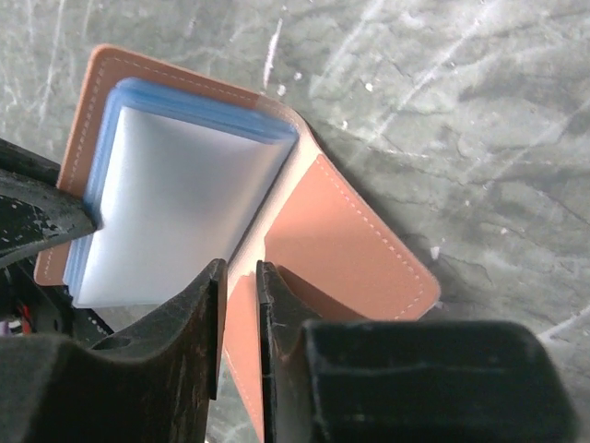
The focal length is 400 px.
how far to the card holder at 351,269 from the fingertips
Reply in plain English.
About 4.0 cm.
